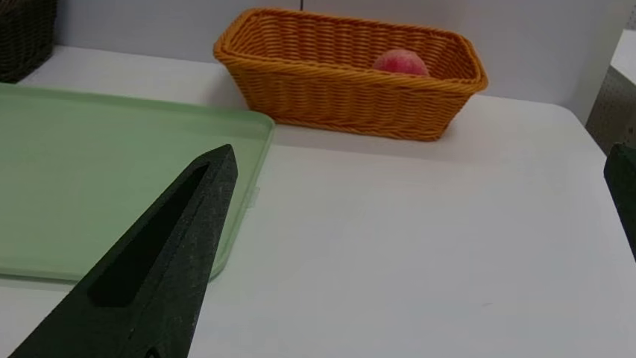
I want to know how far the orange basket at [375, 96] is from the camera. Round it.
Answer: 0.51 m
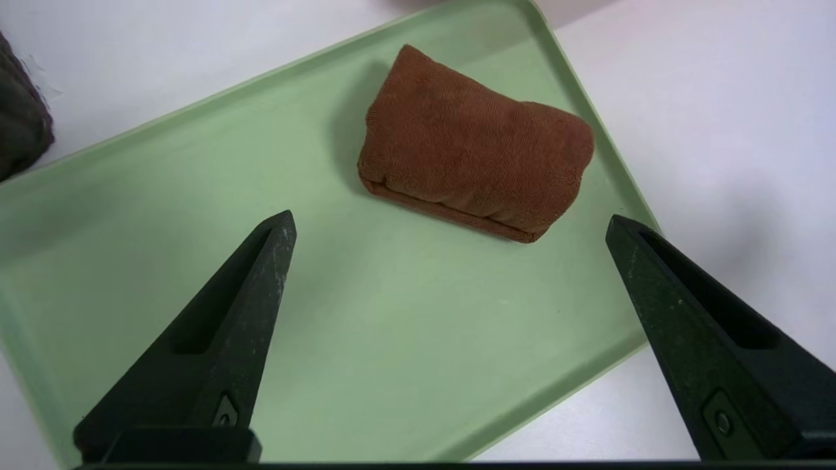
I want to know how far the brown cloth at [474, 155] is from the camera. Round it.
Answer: 0.23 m
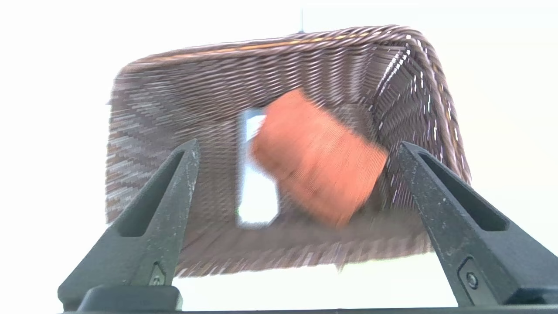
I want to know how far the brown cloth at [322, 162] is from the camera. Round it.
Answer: 0.26 m
